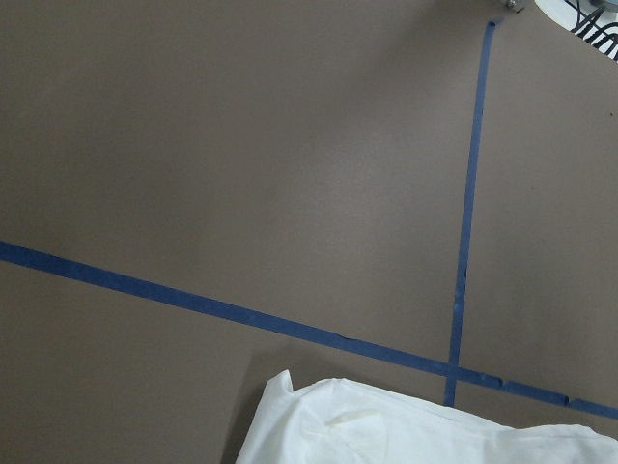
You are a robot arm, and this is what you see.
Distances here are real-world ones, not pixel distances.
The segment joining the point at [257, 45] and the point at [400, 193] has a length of 0.159 m.
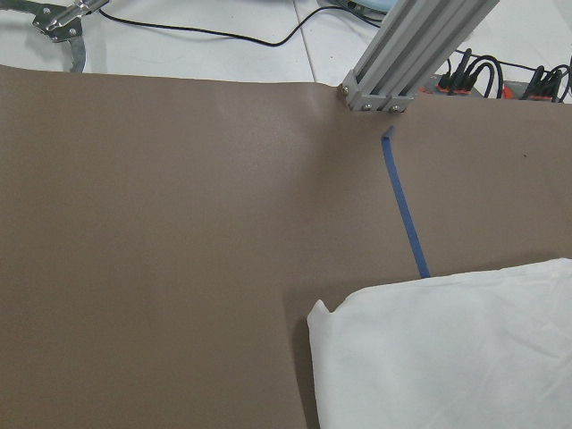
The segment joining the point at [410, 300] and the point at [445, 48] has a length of 0.213 m.
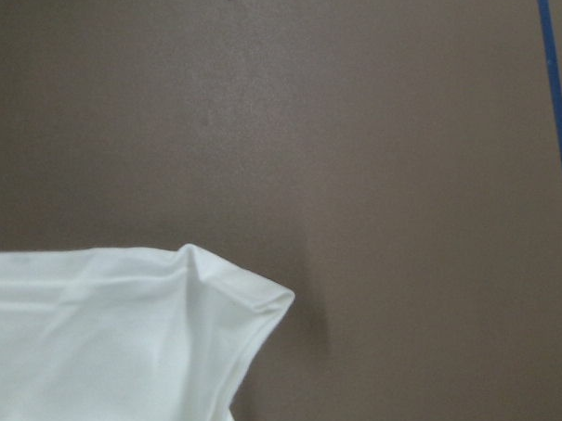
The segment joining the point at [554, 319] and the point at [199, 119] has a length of 0.224 m.
